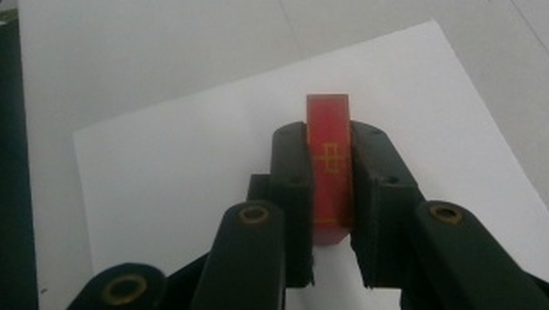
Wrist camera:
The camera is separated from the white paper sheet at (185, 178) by 13.4 cm.
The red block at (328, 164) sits 9.2 cm from the camera.
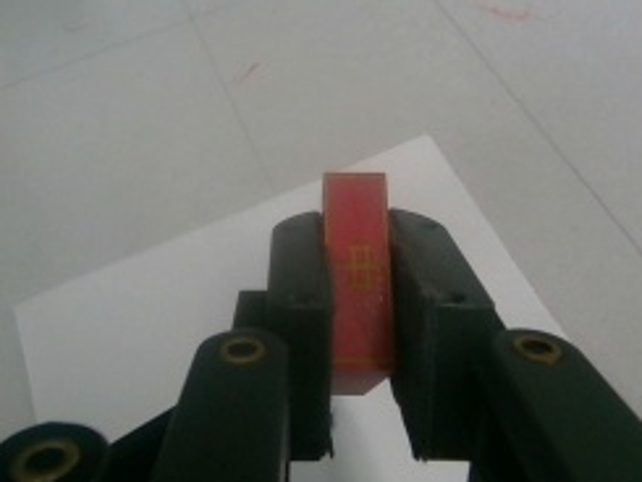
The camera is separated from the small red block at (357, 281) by 9.3 cm.
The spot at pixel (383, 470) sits 14.9 cm from the camera.
